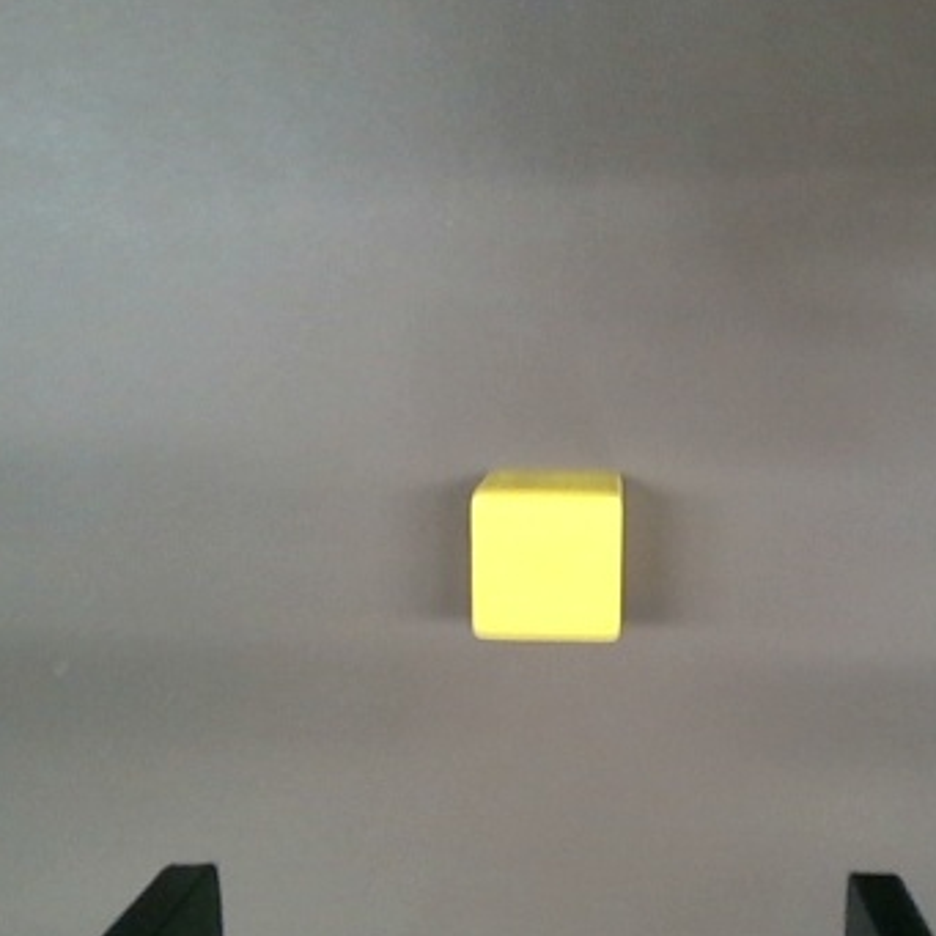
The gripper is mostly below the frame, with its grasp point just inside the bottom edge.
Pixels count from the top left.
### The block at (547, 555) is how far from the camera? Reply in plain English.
The camera is 34.9 cm from the block at (547, 555).

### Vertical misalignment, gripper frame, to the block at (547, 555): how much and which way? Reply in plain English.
Shift 2.4 cm up to line up.

